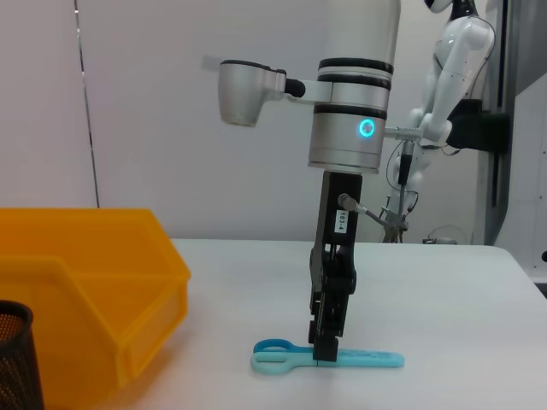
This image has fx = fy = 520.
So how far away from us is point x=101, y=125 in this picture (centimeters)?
Around 80.5 cm.
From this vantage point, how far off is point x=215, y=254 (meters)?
It's 0.714 m away.
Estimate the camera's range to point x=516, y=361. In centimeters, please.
About 42.1 cm.
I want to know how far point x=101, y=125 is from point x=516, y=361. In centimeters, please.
About 64.5 cm.
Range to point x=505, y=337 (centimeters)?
Maybe 45.9 cm.
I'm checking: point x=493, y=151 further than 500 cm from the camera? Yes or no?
no
